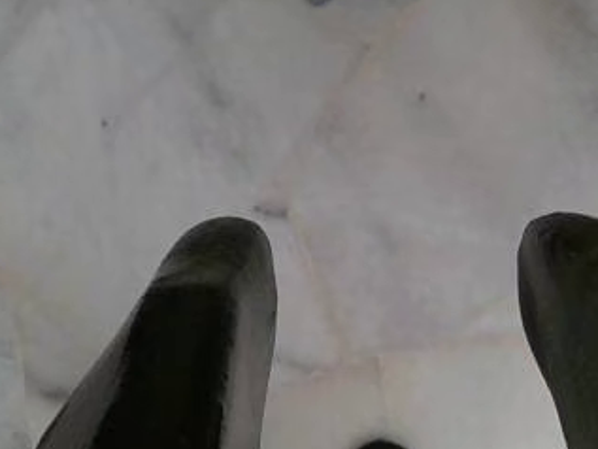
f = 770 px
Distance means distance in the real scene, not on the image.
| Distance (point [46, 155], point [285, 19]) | 29 centimetres |
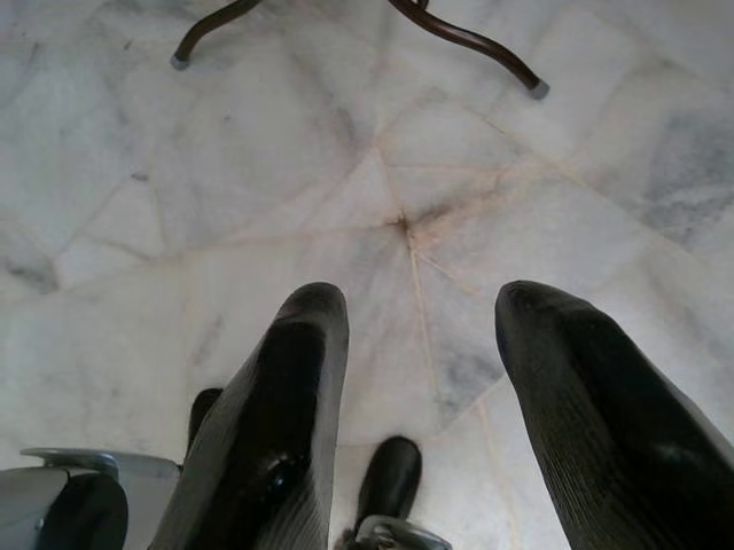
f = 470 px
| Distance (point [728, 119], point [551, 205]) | 32 centimetres |
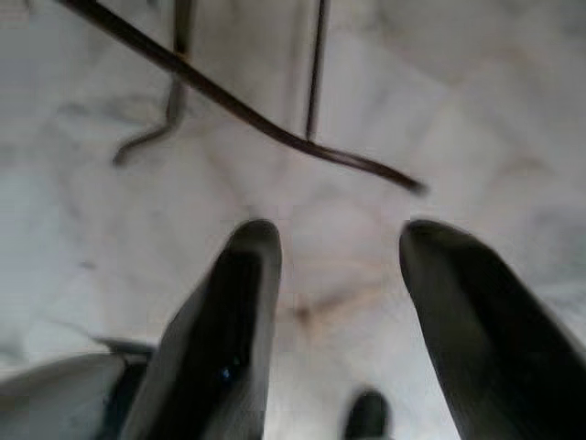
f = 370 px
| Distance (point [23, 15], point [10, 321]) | 80 centimetres |
